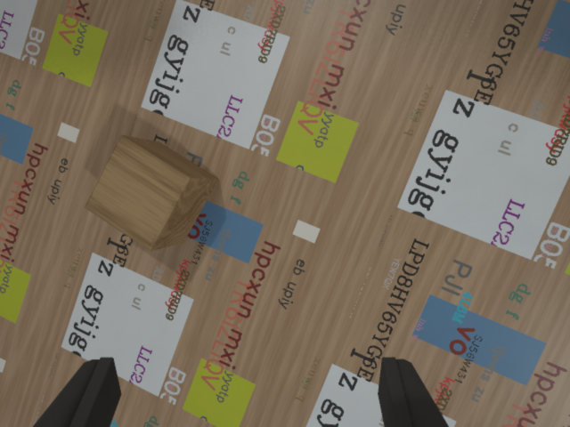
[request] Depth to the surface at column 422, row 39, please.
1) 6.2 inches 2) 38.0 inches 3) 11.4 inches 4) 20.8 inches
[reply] 3)
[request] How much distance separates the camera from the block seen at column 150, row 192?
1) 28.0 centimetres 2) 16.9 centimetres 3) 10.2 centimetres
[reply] 1)
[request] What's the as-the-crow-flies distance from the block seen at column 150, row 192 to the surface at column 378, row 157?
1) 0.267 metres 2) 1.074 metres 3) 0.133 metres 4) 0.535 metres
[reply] 3)
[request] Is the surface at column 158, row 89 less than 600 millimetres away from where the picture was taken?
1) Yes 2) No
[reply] 1)
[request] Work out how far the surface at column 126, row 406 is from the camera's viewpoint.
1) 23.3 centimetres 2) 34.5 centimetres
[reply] 2)
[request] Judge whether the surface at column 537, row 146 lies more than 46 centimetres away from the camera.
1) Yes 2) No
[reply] 2)
